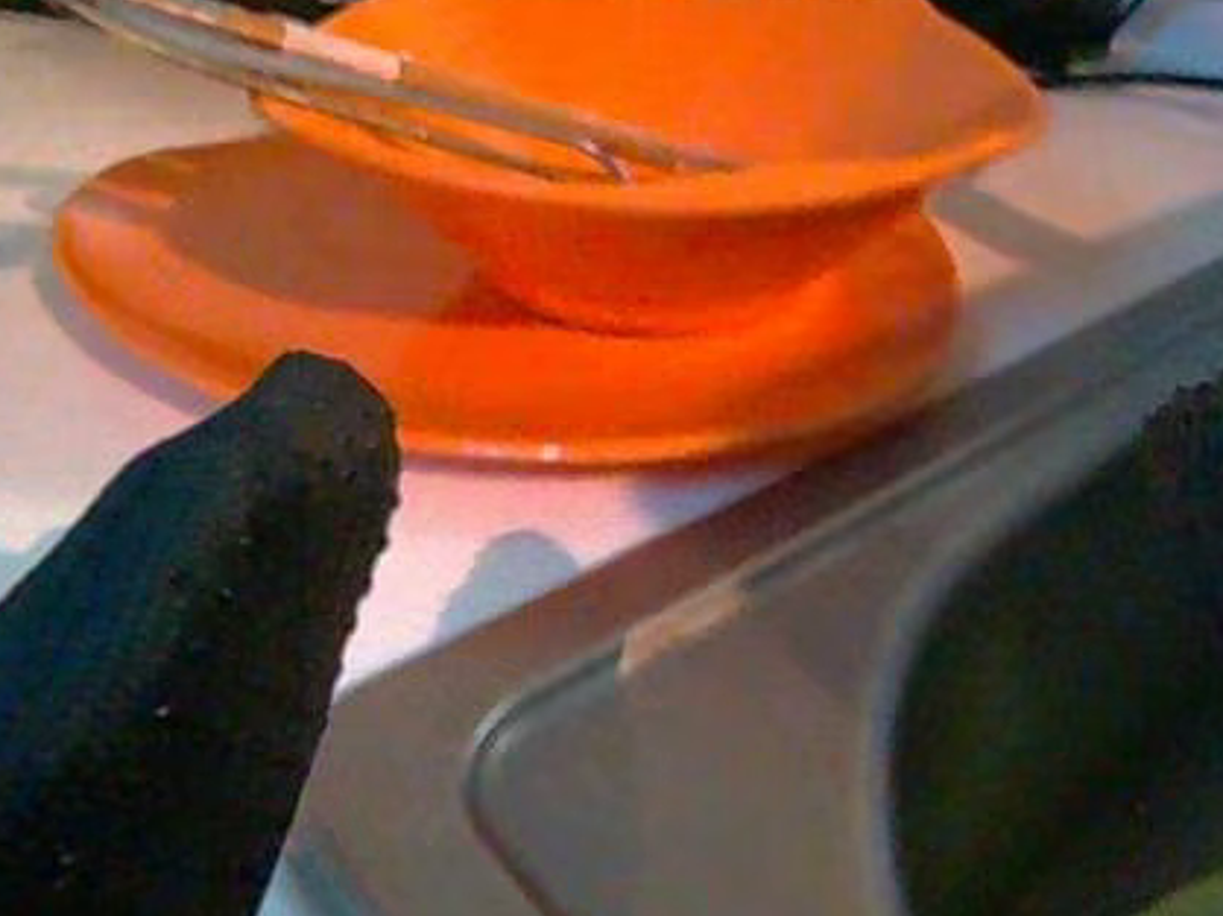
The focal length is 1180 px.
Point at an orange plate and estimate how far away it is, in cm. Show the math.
Position in the image: (229, 256)
Edge pixels: (58, 257), (931, 368)
Size in the image = √((931 - 58)² + (368 - 257)²) = 880 px
True size ≈ 21.1 cm
Distance = focal length × true size / size in the image = 1180 × 21.1 / 880 = 28.3 cm
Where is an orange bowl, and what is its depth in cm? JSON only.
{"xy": [879, 95], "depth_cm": 33.6}
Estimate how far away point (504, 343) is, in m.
0.284
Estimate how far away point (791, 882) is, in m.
0.161
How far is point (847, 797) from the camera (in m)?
0.176
